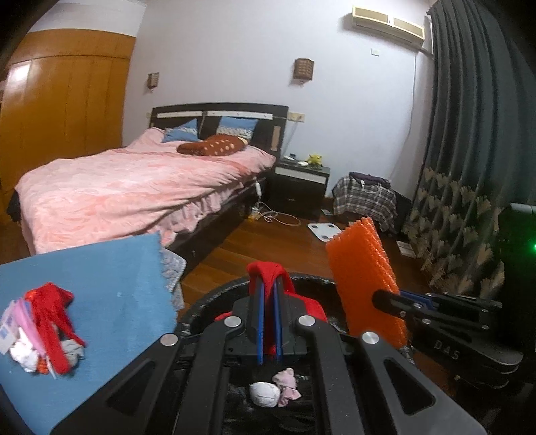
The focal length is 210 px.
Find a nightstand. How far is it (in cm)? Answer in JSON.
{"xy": [302, 184], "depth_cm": 176.6}
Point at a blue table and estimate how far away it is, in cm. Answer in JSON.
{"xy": [111, 278], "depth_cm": 30.3}
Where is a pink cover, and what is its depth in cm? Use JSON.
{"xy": [117, 191], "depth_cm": 63.8}
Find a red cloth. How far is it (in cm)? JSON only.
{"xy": [268, 273], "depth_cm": 11.2}
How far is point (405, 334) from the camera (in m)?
0.132
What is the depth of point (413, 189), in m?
1.779
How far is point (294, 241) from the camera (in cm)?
151.6
